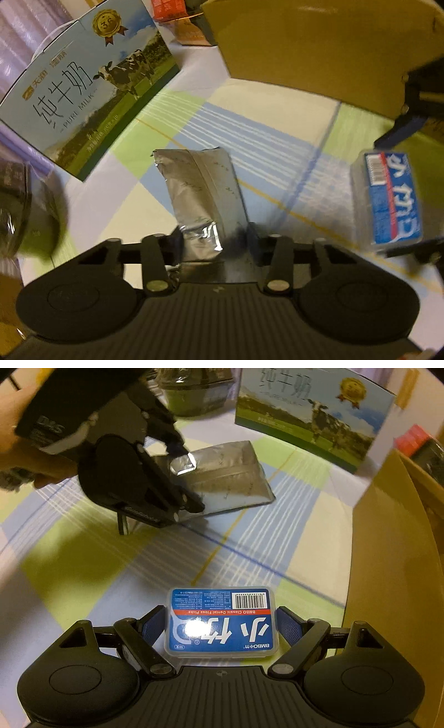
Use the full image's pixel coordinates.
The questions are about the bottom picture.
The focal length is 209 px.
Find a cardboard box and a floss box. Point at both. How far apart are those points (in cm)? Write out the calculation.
Cardboard box: at (394, 562), depth ~ 12.9 cm
Floss box: at (222, 623), depth ~ 12.8 cm
Gap in the image plane ~ 14.8 cm
Depth gap = 12.9 - 12.8 = 0.1 cm
Straight-line distance = sqrt(gap in the image plane**2 + depth gap**2) = sqrt(14.8**2 + 0.1**2) = 14.8 cm
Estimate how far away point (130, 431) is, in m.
0.113
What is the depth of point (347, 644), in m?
0.066
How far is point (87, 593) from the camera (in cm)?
17.9
